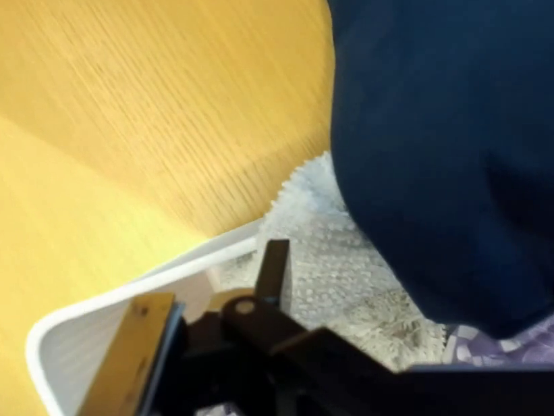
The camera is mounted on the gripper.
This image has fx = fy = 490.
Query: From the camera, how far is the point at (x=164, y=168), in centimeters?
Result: 39.6 centimeters
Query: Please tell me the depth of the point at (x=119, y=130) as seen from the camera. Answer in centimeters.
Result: 40.3 centimeters
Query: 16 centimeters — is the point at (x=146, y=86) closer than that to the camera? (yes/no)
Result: No
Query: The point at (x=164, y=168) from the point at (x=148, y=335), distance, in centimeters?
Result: 30.2 centimeters
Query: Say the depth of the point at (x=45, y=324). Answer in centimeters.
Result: 24.2 centimeters
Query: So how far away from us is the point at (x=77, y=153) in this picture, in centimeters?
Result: 41.9 centimeters
